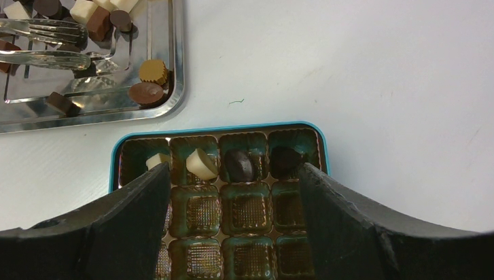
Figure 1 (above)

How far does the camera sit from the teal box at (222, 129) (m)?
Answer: 0.251 m or so.
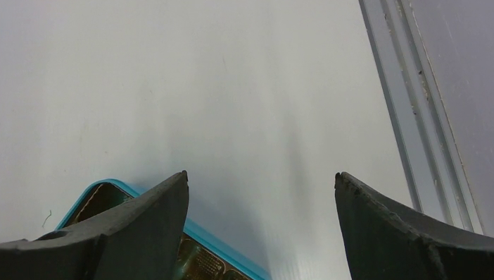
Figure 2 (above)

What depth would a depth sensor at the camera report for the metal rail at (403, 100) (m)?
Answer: Maybe 0.338 m.
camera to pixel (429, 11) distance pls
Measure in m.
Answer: About 0.369 m from the camera.
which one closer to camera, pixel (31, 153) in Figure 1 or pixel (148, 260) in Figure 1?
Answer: Looks like pixel (148, 260) in Figure 1.
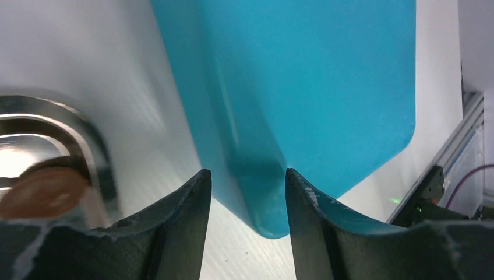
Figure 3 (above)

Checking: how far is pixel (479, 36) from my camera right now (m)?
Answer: About 0.451 m.
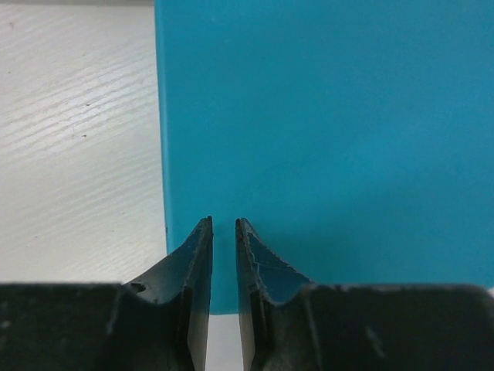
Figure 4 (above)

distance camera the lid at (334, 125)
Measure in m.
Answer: It's about 0.175 m away.
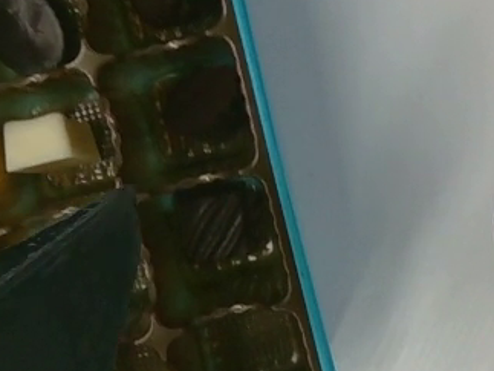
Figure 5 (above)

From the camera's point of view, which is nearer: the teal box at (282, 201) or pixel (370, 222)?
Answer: Looks like the teal box at (282, 201).
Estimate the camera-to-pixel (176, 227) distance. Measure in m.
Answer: About 0.222 m from the camera.
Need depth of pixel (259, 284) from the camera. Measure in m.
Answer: Somewhere near 0.222 m.
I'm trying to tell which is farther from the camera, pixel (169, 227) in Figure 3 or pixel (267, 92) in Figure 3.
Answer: Pixel (267, 92) in Figure 3 is further away.
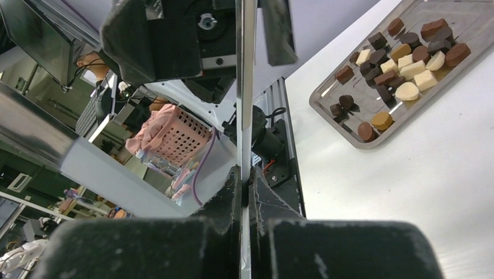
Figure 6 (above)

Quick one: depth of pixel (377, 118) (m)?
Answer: The camera is 0.429 m from pixel (377, 118).
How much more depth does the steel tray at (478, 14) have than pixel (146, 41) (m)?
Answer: Around 0.221 m, I think.
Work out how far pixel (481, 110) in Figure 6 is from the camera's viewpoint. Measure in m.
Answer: Close to 0.332 m.
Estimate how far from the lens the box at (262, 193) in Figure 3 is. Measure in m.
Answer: I'd estimate 0.139 m.
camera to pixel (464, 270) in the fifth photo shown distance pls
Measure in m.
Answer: Somewhere near 0.254 m.
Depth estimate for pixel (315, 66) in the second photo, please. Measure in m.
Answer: That's 0.343 m.
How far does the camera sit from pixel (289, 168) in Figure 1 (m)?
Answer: Its depth is about 0.266 m.
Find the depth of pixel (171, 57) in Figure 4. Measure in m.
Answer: 0.167 m, roughly.
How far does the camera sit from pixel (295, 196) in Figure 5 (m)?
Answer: Somewhere near 0.253 m.
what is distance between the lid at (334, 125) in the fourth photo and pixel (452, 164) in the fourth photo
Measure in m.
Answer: Approximately 0.067 m.
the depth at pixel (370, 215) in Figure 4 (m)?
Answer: Roughly 0.176 m from the viewpoint.
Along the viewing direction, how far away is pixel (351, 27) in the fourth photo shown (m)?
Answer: Pixel (351, 27) in the fourth photo shown sits about 0.176 m away.
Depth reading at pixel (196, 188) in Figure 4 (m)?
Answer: The camera is 0.168 m from pixel (196, 188) in Figure 4.
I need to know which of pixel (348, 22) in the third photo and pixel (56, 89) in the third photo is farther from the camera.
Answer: Pixel (348, 22) in the third photo is farther.
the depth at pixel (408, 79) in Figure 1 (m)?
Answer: Around 0.317 m.
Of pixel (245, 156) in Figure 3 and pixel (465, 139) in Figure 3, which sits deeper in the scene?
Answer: The farther one is pixel (465, 139) in Figure 3.
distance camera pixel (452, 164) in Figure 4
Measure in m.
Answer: The camera is 0.181 m from pixel (452, 164) in Figure 4.
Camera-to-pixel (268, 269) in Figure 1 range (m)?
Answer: 0.265 m, roughly.
